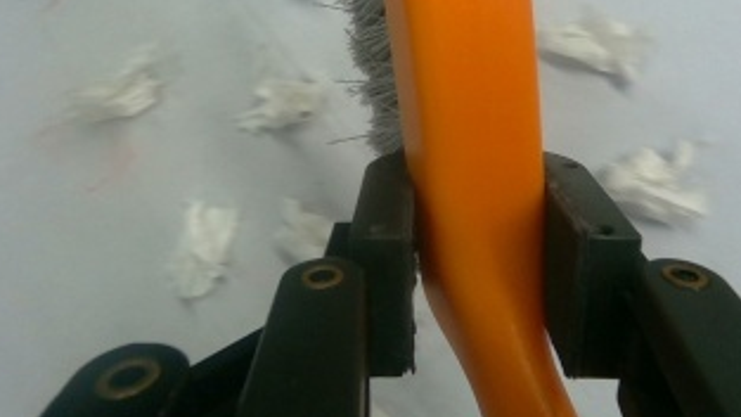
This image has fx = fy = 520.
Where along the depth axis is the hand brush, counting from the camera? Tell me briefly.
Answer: Roughly 3.2 inches from the viewpoint.
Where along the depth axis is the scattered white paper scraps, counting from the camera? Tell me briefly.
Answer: Roughly 9.3 inches from the viewpoint.
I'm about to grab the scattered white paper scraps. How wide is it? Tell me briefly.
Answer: 1.3 inches, roughly.
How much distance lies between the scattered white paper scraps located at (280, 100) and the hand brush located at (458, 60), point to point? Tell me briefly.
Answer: 6.7 inches or so.
